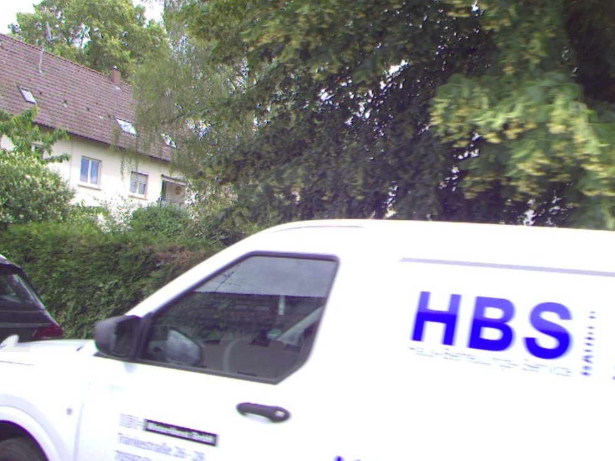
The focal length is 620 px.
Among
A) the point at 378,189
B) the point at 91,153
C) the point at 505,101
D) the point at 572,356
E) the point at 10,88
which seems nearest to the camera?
the point at 572,356

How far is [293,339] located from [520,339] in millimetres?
2267

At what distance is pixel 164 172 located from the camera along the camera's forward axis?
37166 mm

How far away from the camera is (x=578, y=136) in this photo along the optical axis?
2756 millimetres

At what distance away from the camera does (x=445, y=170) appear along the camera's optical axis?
3.96m

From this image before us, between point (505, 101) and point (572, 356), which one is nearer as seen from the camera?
point (572, 356)

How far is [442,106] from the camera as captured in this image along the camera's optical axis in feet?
9.81

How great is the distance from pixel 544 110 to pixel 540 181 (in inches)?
32.4

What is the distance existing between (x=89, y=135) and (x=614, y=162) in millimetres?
32596

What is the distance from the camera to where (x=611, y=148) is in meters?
2.50

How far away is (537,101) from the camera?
2568mm

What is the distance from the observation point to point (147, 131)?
24113 mm

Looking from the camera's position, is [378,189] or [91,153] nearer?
[378,189]

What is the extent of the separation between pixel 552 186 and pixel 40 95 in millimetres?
32702

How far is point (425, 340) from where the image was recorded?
2.04m

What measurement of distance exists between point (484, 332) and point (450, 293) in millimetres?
180

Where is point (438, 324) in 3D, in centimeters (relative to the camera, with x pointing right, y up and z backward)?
(44, -30, -205)

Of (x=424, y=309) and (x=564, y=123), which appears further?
(x=564, y=123)

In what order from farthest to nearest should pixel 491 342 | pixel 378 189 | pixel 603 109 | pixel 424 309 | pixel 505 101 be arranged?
pixel 378 189 → pixel 505 101 → pixel 603 109 → pixel 424 309 → pixel 491 342

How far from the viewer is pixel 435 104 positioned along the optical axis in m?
3.02

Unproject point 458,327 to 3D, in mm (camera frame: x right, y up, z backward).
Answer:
(503, -311, -2012)

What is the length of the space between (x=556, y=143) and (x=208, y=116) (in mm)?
6228

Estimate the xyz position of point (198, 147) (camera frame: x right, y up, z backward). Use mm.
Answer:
(-4627, 3420, -27787)
